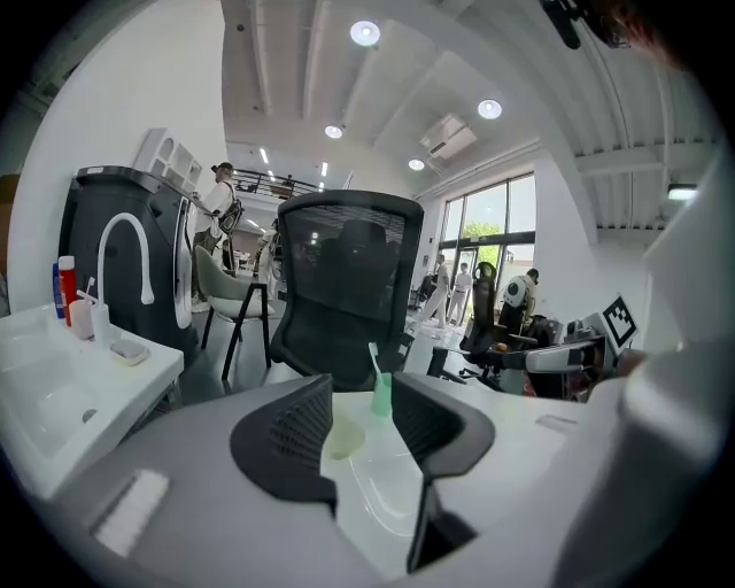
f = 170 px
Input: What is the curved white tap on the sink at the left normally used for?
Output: It is normally used for running water into the sink.
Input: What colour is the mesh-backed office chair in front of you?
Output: The mesh-backed office chair is black.
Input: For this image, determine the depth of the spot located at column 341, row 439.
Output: 0.28 m
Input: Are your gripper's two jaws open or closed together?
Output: The two jaws are open, with a gap between them.
